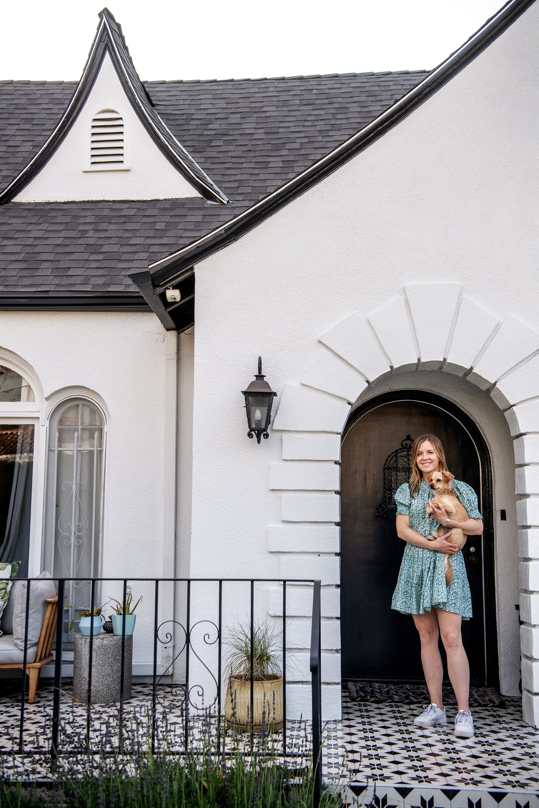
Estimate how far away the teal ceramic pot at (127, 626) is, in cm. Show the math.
Edge pixels: (111, 617), (136, 617)
Actual span ≈ 19.1 cm
Apparent span = 136 - 111 = 25 px
Focal length ≈ 660 px
Distance = focal length · actual span / apparent span = 660 · 19.1 / 25 = 504.2 cm
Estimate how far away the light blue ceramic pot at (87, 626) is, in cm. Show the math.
Edge pixels: (78, 626), (102, 626)
Actual span ≈ 17.6 cm
Apparent span = 102 - 78 = 24 px
Distance = focal length · actual span / apparent span = 660 · 17.6 / 24 = 484.0 cm
